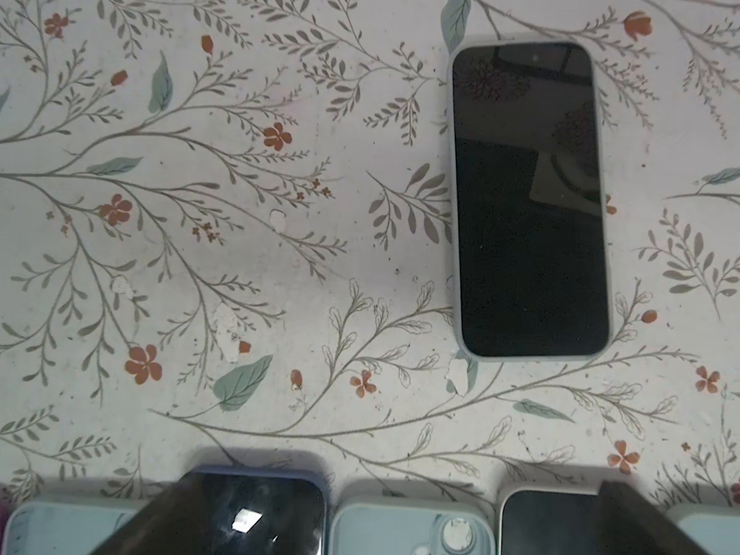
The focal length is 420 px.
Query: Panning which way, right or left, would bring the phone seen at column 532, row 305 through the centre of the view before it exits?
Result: right
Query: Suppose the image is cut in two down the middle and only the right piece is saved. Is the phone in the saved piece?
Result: yes
